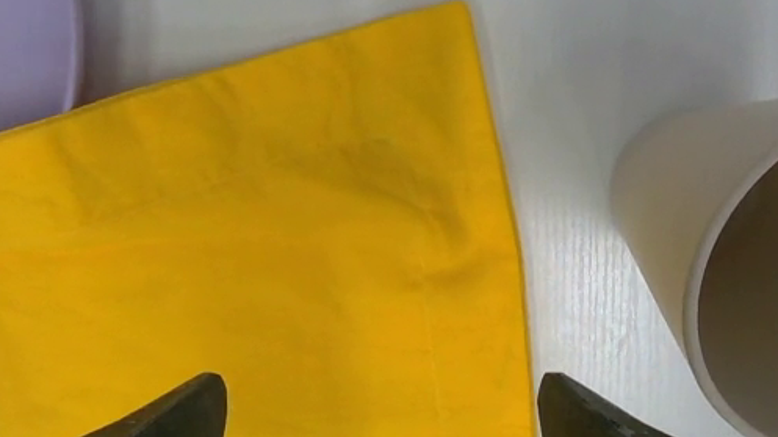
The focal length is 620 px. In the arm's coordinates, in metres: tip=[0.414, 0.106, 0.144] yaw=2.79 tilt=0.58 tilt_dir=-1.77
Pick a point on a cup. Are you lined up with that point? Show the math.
Cup: pixel (756, 207)
Going straight down, the gripper lands at: (411, 262)
Error right in the picture ≈ 0.134 m
Error up in the picture ≈ 0.030 m
Picture right, in the arm's axes = (cos(yaw), sin(yaw)) = (cos(2.79), sin(2.79)) = (-0.939, 0.344)
Picture up, in the arm's axes = (-sin(yaw), cos(yaw)) = (-0.344, -0.939)
Move = error right × picture right + error up × picture up = 0.134 × (-0.939, 0.344) + 0.030 × (-0.344, -0.939) = (-0.136, 0.018) m
Target = tip + move = (0.414, 0.106) + (-0.136, 0.018) = (0.278, 0.124) m
Distance to move = √((-0.136)² + 0.018²) = 0.137 m
Lined up (within 0.02 m)? 0.137 ≥ 0.02, so no
